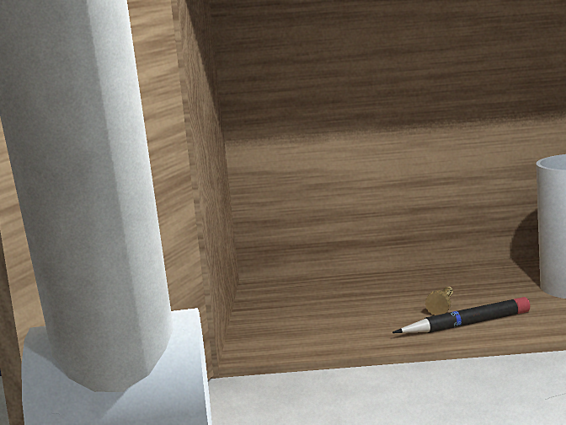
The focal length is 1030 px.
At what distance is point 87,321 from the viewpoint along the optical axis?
14.63 inches

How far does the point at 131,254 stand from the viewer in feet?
1.197

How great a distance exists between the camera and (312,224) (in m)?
0.918

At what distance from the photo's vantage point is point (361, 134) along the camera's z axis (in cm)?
89.8

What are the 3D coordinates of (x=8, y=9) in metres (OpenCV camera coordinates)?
(-0.084, -0.062, 0.316)

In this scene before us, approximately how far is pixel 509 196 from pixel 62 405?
0.599 m

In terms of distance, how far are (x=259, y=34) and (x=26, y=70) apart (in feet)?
1.865

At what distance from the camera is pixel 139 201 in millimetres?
361

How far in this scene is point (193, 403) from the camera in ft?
1.278

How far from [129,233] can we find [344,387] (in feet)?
1.182

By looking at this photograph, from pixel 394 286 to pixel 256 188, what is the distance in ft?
0.494

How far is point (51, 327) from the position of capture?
383 millimetres

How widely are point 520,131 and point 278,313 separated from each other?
268mm

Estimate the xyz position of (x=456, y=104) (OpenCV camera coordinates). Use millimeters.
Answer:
(151, -93, 889)

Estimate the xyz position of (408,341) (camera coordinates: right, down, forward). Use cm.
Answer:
(9.1, 9.4, 74.3)

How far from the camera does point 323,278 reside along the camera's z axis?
912 millimetres

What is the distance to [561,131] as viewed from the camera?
0.892m
